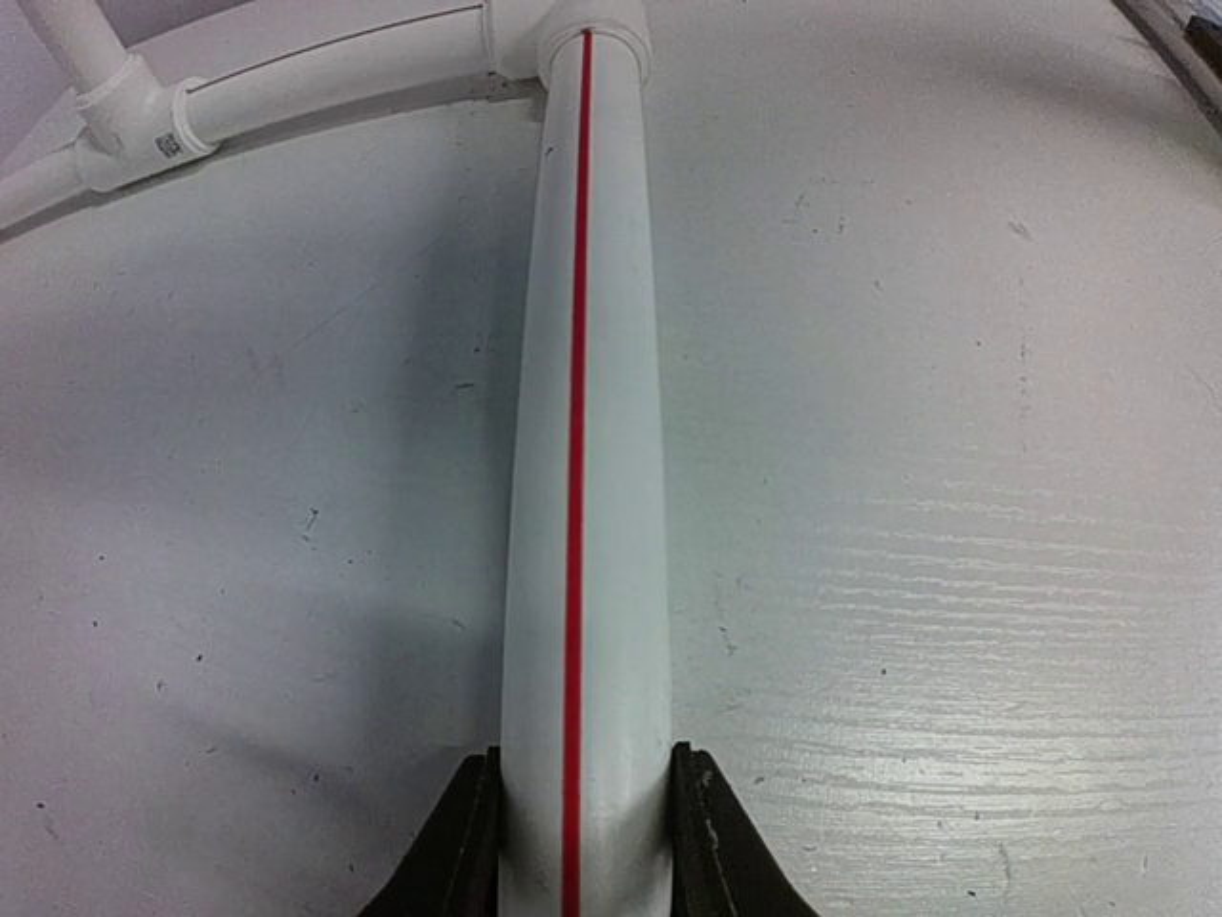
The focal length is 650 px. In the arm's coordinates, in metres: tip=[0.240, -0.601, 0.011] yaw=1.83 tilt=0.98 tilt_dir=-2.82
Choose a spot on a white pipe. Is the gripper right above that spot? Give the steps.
White pipe: at (587, 621)
Where the gripper would land: (596, 775)
Gap right in the picture ≈ 0.001 m
Gap up in the picture ≈ 0.020 m
Picture right, in the arm's axes = (cos(yaw), sin(yaw)) = (cos(1.83), sin(1.83)) = (-0.256, 0.967)
Picture up, in the arm's axes = (-sin(yaw), cos(yaw)) = (-0.967, -0.256)
Move = gap right × picture right + gap up × picture up = 0.001 × (-0.256, 0.967) + 0.020 × (-0.967, -0.256) = (-0.020, -0.004) m
Goal = tip + move = (0.240, -0.601) + (-0.020, -0.004) = (0.220, -0.605) m
Length of the move = √((-0.020)² + (-0.004)²) = 0.02040 m
Lined up (within 0.02 m)? 0.02040 ≥ 0.02, so no
